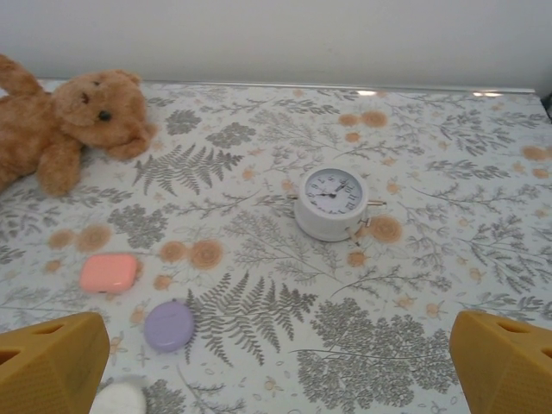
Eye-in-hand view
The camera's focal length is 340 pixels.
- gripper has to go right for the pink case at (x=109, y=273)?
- nope
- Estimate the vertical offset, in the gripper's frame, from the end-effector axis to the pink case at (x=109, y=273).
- down: 15.8 cm
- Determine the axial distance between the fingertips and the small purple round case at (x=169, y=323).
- 18.1 cm
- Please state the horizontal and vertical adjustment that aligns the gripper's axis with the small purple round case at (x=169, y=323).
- left: 10.7 cm, down: 18.1 cm
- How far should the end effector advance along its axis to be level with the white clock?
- 29.4 cm
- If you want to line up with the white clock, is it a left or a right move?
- right
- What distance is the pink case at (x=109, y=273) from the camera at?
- 37.0 cm
